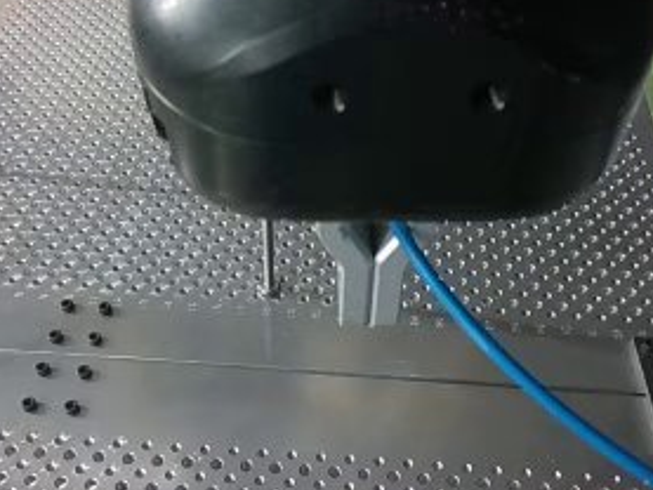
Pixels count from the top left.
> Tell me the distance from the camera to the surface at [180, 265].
about 24.0 inches
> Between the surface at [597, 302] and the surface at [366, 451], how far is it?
about 9.5 inches
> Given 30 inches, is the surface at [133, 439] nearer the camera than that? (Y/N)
Y
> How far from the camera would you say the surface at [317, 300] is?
about 23.1 inches
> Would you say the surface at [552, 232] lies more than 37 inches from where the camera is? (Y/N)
N
